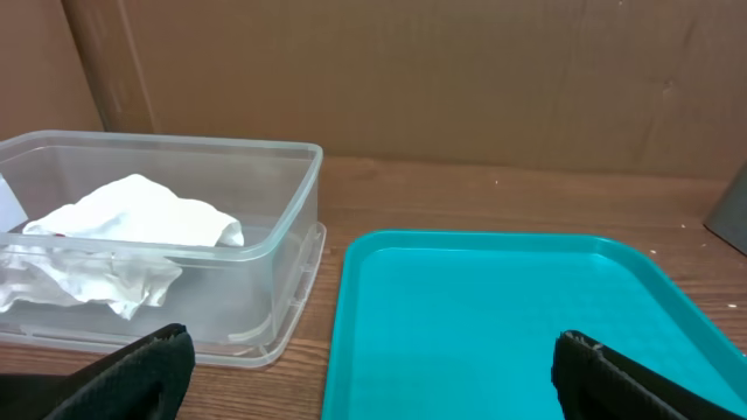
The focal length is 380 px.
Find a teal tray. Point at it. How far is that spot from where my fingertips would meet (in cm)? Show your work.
Where the fingertips would meet: at (371, 345), depth ≈ 9.5 cm
Teal tray: at (502, 315), depth ≈ 32.3 cm
Ahead = object depth − fingertip depth = 32.3 − 9.5 = 22.8 cm
Right of the fingertips ≈ 11.0 cm
Down from the fingertips ≈ 5.5 cm
Straight-line distance = √(ahead² + right² + down²) = √(22.8² + 11.0² + 5.5²) = 25.9 cm
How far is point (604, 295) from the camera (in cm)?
34.6
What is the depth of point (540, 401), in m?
0.254
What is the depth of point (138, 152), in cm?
39.6
